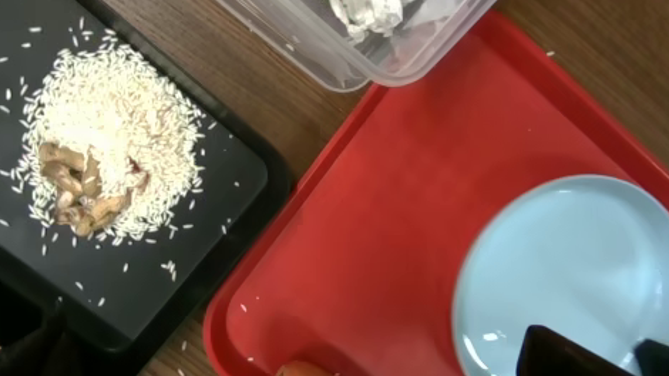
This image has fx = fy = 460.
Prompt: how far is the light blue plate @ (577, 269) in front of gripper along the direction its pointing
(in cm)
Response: ~21 cm

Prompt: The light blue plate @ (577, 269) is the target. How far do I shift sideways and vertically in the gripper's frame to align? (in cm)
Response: 21 cm to the right; 13 cm down

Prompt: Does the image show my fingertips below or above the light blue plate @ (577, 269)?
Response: below

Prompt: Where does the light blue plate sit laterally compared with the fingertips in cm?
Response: 21 cm to the right

